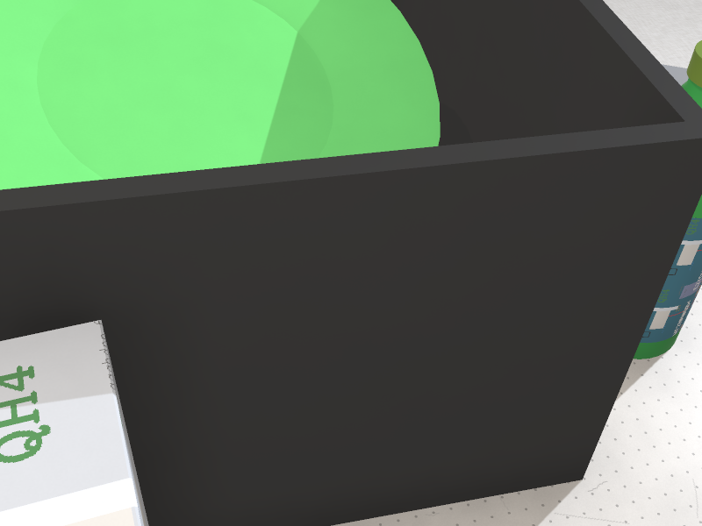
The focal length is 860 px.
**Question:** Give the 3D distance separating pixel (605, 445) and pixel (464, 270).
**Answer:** Just about 0.203 metres.

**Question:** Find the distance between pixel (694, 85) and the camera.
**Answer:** I'd estimate 0.417 metres.

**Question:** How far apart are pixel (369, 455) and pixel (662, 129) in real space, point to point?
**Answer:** Best guess: 0.190 metres.

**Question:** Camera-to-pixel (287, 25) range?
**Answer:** Around 0.474 metres.

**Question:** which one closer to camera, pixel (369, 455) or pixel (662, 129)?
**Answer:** Closer: pixel (662, 129)

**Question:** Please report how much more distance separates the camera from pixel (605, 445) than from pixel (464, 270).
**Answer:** by 0.150 metres

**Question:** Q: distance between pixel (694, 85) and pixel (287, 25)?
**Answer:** approx 0.214 metres

